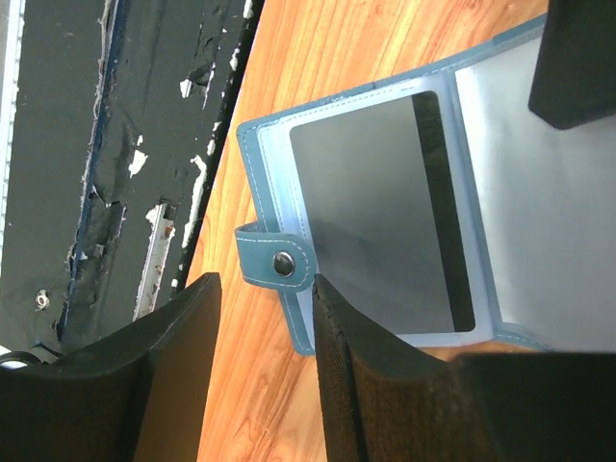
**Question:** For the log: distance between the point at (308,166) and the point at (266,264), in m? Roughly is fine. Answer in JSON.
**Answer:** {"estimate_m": 0.04}

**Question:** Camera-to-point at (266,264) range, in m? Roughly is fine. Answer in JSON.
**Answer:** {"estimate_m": 0.15}

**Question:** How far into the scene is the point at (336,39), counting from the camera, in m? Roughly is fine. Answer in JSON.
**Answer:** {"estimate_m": 0.16}

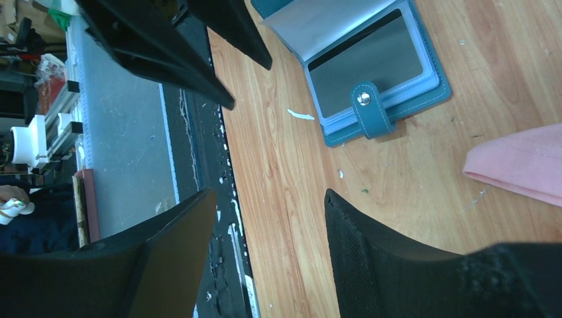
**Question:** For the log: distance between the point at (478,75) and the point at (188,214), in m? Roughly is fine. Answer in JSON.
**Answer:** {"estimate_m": 0.20}

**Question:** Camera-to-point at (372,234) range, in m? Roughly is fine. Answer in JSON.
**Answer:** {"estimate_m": 0.09}

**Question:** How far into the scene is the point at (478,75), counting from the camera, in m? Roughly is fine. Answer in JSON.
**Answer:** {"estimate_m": 0.19}

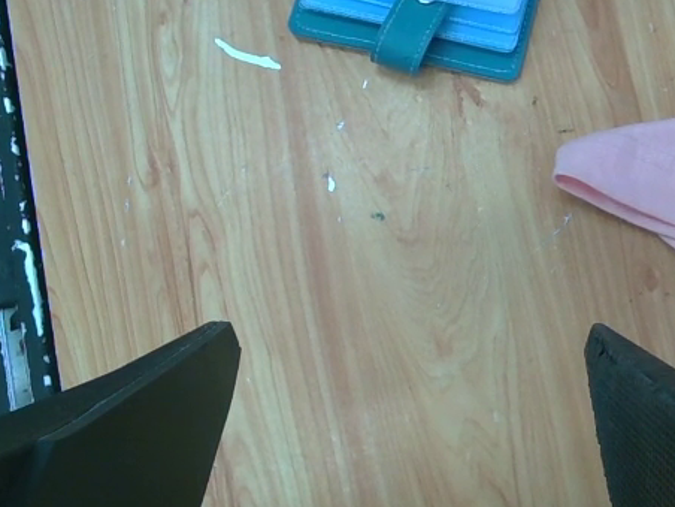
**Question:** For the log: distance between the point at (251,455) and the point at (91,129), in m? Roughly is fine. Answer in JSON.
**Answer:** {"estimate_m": 0.16}

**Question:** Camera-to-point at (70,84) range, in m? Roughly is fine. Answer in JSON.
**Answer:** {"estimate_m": 0.32}

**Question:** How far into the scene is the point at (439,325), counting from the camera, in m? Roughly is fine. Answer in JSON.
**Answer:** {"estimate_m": 0.27}

